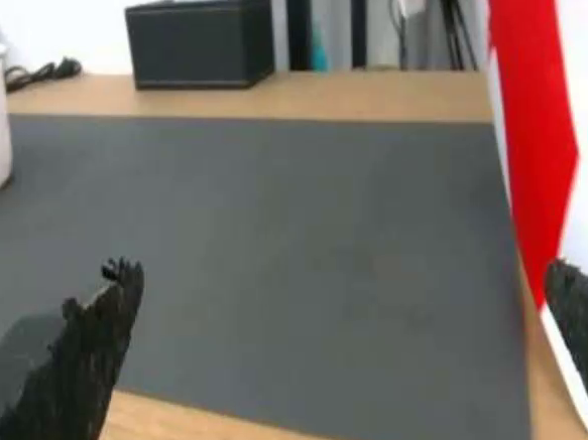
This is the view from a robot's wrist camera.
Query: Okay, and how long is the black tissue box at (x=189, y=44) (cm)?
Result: 22.9 cm.
